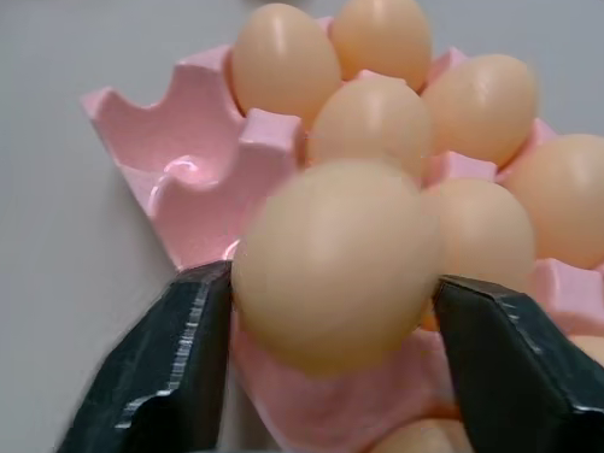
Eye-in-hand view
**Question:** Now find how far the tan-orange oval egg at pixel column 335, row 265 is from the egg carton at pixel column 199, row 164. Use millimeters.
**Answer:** 105 millimeters

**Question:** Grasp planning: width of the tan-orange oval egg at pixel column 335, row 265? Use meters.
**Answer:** 0.038 meters

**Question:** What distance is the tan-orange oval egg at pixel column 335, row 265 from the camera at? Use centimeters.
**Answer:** 8.4 centimeters

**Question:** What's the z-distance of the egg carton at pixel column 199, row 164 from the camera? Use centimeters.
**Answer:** 17.4 centimeters

